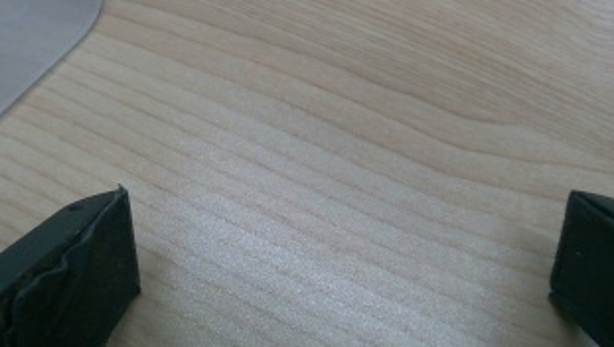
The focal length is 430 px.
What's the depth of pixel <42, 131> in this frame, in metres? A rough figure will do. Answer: Looks like 0.11 metres.
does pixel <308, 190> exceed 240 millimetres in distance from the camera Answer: No.
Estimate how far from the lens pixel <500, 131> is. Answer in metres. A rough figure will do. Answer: Depth: 0.12 metres.
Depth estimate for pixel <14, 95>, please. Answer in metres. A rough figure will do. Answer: 0.12 metres from the camera.
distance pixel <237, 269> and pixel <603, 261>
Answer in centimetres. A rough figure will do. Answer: Estimated: 7 centimetres.
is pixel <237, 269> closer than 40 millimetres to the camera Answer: No.
